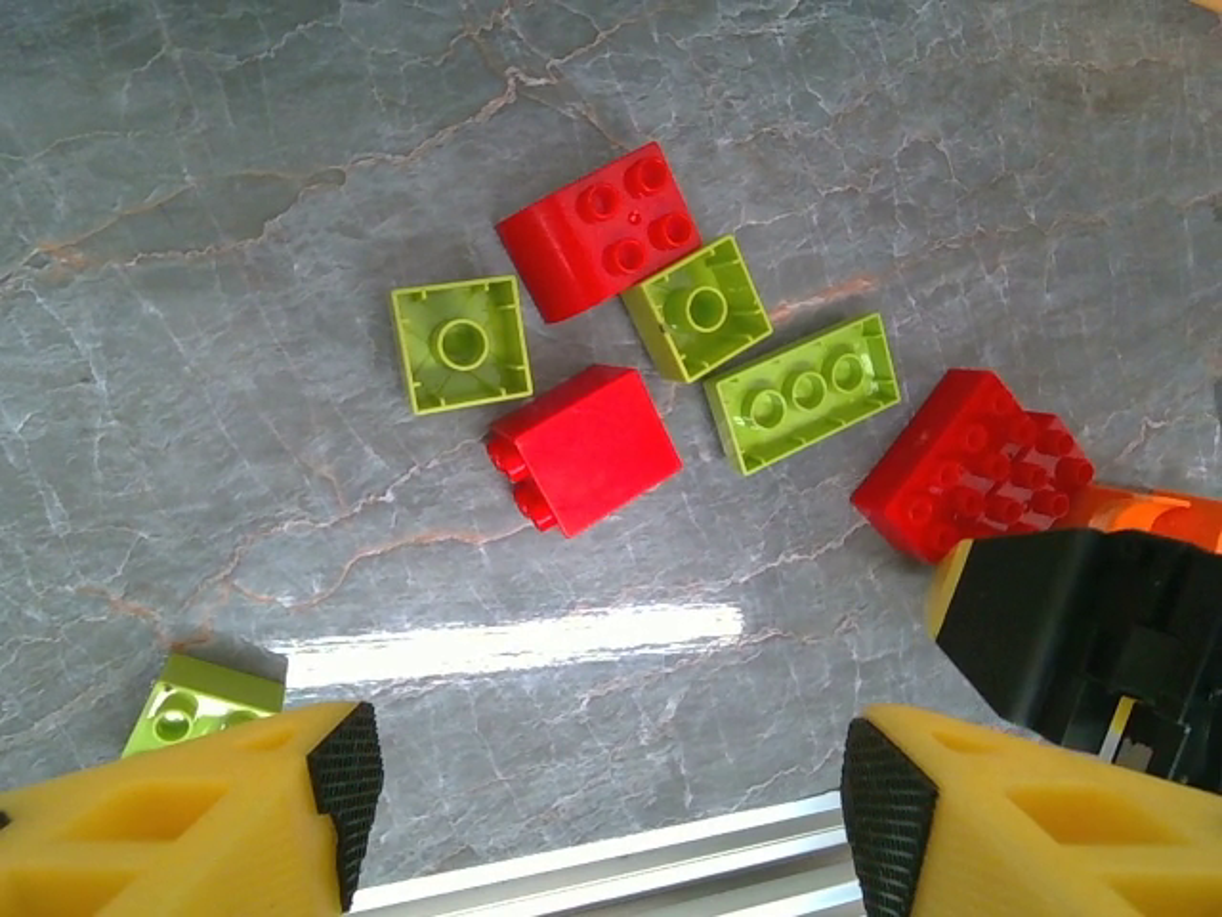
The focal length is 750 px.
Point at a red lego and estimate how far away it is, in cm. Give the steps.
Location: (613, 228)
Edges: (574, 181), (629, 286)
Apparent size = sqrt((629 - 574)**2 + (286 - 181)**2) = 119 px
Physical size ~ 3.1 cm
Depth = focal length * physical size / apparent size = 750 * 3.1 / 119 = 19.5 cm
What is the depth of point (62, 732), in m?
0.195
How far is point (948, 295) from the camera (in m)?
0.269
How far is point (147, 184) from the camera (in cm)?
18.3
